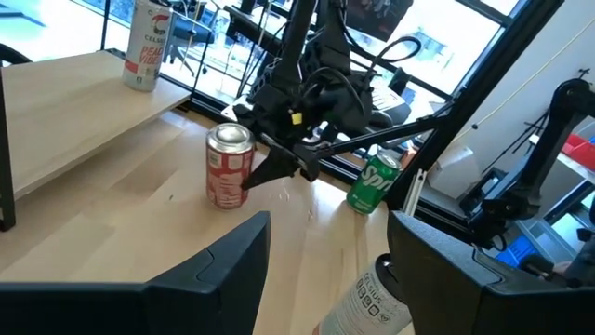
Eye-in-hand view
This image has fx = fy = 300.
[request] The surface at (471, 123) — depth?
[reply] 329.4 cm
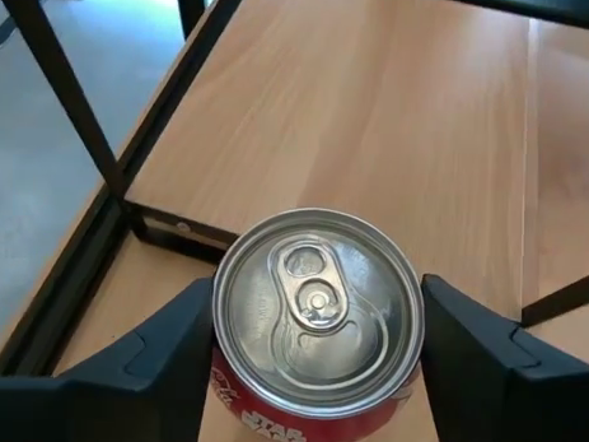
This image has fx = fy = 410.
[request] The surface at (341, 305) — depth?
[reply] 9.2 cm
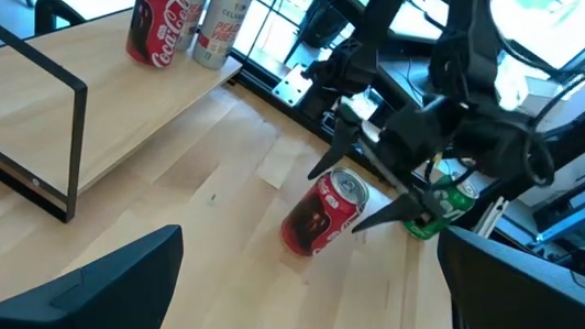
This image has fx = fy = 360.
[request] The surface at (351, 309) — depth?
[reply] 46.1 cm
